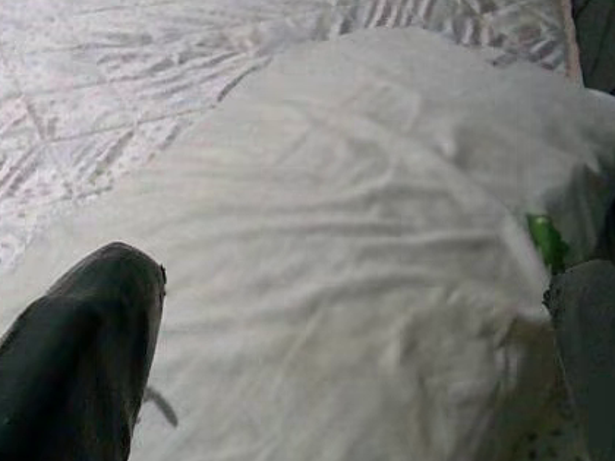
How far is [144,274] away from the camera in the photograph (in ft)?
0.311

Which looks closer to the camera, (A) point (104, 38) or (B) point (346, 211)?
(B) point (346, 211)

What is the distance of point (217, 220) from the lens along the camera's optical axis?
1.124ft

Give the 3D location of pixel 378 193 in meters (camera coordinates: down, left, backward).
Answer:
(-0.021, -0.043, -0.357)

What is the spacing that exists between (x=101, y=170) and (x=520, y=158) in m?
0.408

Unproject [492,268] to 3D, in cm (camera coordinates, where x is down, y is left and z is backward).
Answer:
(2.2, -10.7, -34.2)

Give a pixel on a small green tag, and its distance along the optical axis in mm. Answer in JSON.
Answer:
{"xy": [545, 239], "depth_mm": 373}

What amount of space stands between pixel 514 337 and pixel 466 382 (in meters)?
0.046

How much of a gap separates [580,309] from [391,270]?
23.2 centimetres

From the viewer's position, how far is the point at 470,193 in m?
0.369

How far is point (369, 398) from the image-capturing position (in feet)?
0.919

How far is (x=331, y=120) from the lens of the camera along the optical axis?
0.408 meters

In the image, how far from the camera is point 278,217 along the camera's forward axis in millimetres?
342

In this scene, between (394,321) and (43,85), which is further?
(43,85)

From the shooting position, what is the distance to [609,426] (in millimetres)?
82

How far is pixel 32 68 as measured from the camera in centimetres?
73.4

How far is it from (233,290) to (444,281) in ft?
0.378

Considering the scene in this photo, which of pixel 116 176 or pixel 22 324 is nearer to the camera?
pixel 22 324
